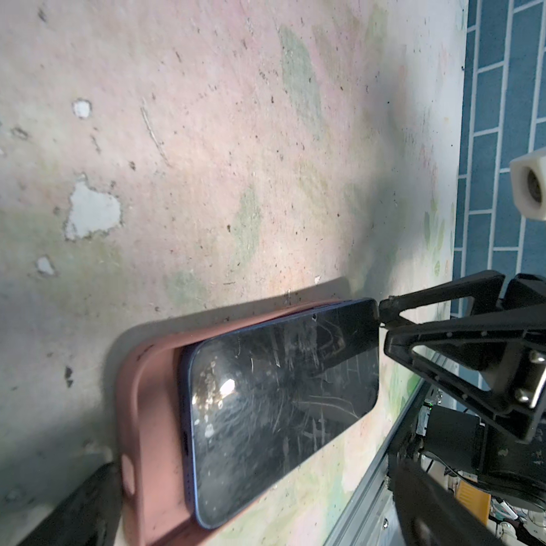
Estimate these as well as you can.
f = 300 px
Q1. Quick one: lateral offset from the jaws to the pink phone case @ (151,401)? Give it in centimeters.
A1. 3.3 to the left

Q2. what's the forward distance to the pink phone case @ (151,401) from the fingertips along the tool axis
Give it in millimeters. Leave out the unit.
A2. 14

